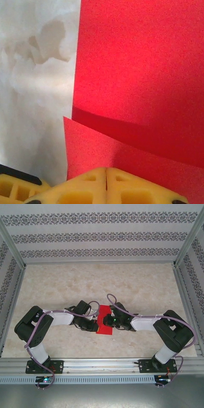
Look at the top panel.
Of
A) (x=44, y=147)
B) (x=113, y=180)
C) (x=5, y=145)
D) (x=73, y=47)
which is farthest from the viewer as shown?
(x=5, y=145)

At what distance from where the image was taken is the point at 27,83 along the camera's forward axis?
0.512ft

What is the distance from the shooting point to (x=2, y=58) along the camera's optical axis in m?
0.176

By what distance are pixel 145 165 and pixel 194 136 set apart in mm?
23

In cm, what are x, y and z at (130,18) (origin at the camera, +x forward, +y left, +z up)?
(9.6, -1.3, 3.9)

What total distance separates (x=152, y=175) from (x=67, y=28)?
0.310 feet

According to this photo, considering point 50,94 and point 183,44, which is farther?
point 50,94

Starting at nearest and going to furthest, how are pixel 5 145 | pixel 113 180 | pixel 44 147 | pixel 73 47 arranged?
pixel 113 180, pixel 73 47, pixel 44 147, pixel 5 145

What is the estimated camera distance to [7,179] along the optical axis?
12.5cm

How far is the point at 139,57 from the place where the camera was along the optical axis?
0.095 metres

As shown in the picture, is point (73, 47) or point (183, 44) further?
point (73, 47)

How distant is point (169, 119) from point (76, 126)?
0.057m

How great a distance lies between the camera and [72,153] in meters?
0.126

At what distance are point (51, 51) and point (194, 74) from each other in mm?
92

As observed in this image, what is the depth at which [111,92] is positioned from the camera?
0.350 ft

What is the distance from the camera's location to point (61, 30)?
12.7cm

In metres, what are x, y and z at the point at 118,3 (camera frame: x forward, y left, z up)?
(0.100, -0.008, 0.048)

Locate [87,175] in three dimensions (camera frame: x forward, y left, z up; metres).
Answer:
(0.082, 0.006, -0.029)

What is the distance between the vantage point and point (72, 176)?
12.8cm

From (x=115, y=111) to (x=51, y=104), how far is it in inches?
2.11

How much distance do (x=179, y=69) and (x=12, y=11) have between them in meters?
0.140

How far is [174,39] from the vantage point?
8.4 cm
